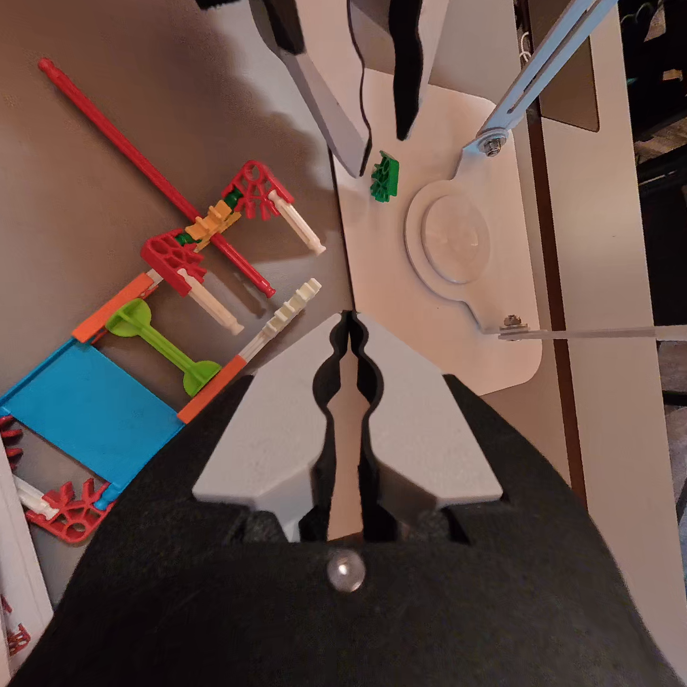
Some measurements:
- Is the spot at (164, 356) or the spot at (284, 636) the nearer one?
- The spot at (284, 636)
- The spot at (307, 373) or the spot at (675, 449): which one is nearer the camera?
- The spot at (307, 373)
- How far away from the viewer does the spot at (176, 488) sit?
- 0.065 meters
- Determine whether the spot at (306, 495) is located at a distance greater than 0.1 meters from the camera. (yes/no)
- No
- distance from camera to the spot at (574, 506)?
- 0.061 meters
